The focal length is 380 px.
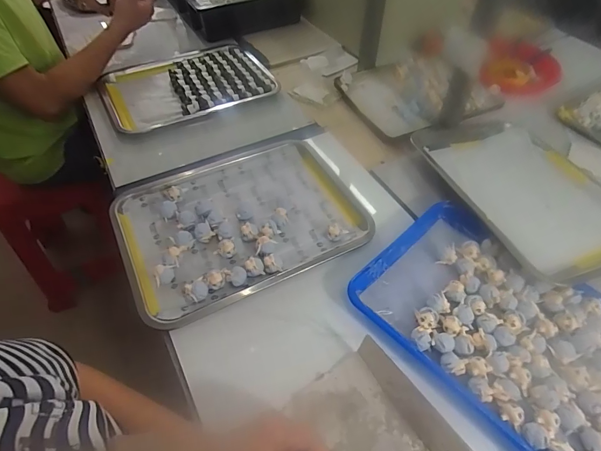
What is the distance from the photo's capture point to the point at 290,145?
28.07 inches

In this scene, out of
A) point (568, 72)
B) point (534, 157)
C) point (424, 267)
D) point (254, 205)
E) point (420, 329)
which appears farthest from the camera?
point (568, 72)

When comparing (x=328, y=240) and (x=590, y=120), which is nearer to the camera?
(x=328, y=240)

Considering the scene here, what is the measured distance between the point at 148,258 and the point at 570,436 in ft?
1.798

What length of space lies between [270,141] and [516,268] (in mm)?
461

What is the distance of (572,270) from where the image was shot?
0.512 m

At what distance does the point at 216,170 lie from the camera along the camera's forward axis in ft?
2.190

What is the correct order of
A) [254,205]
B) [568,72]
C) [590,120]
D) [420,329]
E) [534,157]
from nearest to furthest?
[420,329] → [254,205] → [534,157] → [590,120] → [568,72]

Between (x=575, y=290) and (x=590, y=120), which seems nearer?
(x=575, y=290)

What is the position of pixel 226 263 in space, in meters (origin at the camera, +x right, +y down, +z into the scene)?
(-0.105, 0.054, 0.534)

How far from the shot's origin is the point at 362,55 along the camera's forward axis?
89.1 centimetres

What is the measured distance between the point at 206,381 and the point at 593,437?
0.420 meters

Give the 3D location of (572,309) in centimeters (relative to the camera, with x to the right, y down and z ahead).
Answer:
(35.2, 10.9, 48.6)

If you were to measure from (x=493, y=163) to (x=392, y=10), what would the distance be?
0.602 meters

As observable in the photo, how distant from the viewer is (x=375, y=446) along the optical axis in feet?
1.303

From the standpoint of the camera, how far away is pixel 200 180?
656mm

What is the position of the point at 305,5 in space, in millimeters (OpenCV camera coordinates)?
(14, -674, 1151)

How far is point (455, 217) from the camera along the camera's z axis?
586 millimetres

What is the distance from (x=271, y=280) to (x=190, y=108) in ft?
1.523

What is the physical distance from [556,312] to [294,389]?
1.148 ft

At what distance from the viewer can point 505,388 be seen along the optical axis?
0.424 m

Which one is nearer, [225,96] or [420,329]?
[420,329]

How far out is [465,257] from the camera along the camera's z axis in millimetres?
535
